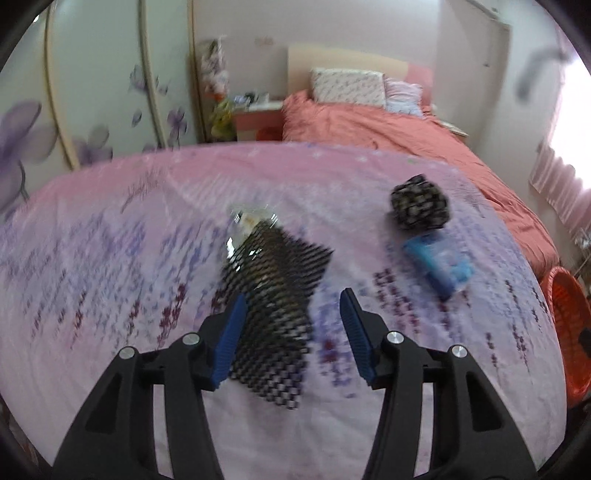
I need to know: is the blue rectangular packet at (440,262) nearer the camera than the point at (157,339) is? no
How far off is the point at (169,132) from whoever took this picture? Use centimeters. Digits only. 134.0
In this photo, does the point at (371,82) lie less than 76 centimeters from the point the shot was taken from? no
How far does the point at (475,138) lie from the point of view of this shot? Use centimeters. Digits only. 206.3
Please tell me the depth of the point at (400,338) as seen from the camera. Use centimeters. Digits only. 7.3
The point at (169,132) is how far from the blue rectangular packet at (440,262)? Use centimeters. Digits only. 176.8
